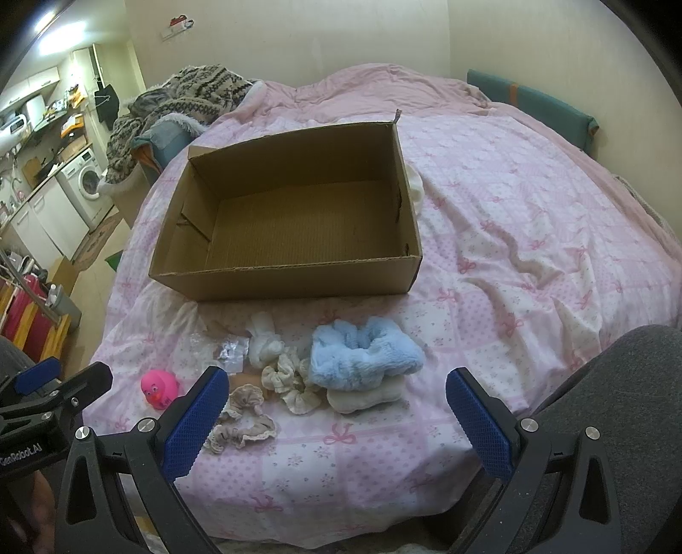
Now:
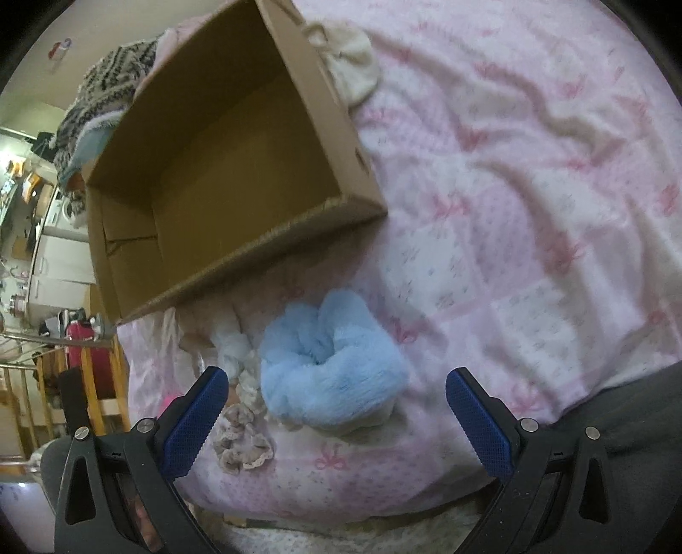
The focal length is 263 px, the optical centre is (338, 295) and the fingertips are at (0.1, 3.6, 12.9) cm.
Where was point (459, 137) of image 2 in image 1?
[458, 263]
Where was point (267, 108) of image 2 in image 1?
[350, 198]
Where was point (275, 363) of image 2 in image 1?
[328, 344]
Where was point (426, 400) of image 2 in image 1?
[422, 396]
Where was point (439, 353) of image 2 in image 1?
[433, 367]
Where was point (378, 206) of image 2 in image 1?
[413, 280]
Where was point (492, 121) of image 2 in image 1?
[480, 258]
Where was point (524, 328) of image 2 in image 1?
[484, 366]
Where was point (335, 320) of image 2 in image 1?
[380, 326]
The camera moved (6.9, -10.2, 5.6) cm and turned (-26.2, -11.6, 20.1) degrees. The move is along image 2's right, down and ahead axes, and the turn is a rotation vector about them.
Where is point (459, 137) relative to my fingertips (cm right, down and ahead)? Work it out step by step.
Match in image 1: (458, 263)
Lens distortion: too large to triangulate
Estimated depth ≈ 17.0 cm
Right of the camera ≈ 9.9 cm
Down from the camera ≈ -13.0 cm
Offset = (right, down, depth) − fingertips = (9.9, -13.0, 17.0) − (0.1, 3.6, 12.9) = (9.8, -16.6, 4.1) cm
Between the fingers? no
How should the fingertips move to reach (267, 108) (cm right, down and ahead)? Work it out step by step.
Match in image 1: (350, 198)
Lens distortion: too large to triangulate
Estimated depth ≈ 19.2 cm
Right of the camera ≈ -6.6 cm
Down from the camera ≈ -17.5 cm
Offset = (right, down, depth) − fingertips = (-6.6, -17.5, 19.2) − (0.1, 3.6, 12.9) = (-6.7, -21.1, 6.3) cm
Between the fingers? no
